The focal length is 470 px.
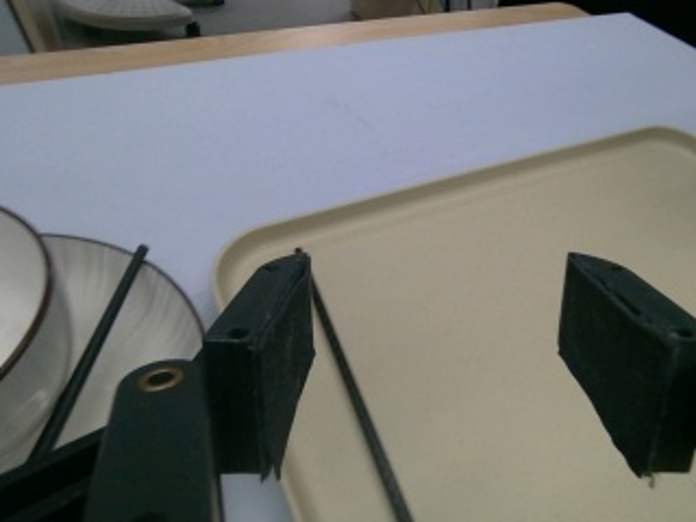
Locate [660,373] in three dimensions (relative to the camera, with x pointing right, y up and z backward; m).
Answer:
(0.047, -0.017, -0.067)

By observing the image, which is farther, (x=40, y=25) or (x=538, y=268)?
(x=40, y=25)

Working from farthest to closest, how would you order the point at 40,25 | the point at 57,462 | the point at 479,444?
the point at 40,25 → the point at 479,444 → the point at 57,462

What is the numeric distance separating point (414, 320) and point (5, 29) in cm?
136.5

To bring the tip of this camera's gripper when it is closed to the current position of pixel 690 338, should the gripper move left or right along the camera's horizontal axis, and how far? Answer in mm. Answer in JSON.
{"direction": "right", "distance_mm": 30}

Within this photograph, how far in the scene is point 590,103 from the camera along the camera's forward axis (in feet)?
1.311

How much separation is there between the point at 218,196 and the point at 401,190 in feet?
0.360

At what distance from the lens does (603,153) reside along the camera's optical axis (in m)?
0.341

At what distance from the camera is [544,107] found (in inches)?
15.33

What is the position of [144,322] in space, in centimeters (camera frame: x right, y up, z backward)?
(-8.8, -2.7, -21.3)

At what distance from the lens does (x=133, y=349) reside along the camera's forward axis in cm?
21.0

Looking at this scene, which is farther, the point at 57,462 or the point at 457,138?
the point at 457,138

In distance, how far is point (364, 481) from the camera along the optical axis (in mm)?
181

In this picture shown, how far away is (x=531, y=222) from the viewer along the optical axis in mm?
286

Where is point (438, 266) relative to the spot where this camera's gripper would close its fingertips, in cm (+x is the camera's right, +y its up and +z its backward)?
(3.0, 0.5, -14.5)

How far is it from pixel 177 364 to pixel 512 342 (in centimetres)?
18.7

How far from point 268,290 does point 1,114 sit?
0.348 m

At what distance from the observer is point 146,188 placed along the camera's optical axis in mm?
294

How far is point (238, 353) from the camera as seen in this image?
72 mm

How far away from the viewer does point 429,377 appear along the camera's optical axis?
21.2cm

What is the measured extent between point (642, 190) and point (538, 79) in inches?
6.51

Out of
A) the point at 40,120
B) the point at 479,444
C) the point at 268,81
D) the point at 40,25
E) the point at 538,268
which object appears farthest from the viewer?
the point at 40,25

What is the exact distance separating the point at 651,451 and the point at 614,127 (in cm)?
37.8

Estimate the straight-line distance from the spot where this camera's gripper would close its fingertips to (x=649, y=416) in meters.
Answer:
0.053

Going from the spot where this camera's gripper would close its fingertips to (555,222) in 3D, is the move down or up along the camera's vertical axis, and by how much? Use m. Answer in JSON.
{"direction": "up", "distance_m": 0.032}

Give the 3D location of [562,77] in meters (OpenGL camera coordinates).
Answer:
(0.203, 0.174, -0.430)

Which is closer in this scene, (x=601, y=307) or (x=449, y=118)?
(x=601, y=307)
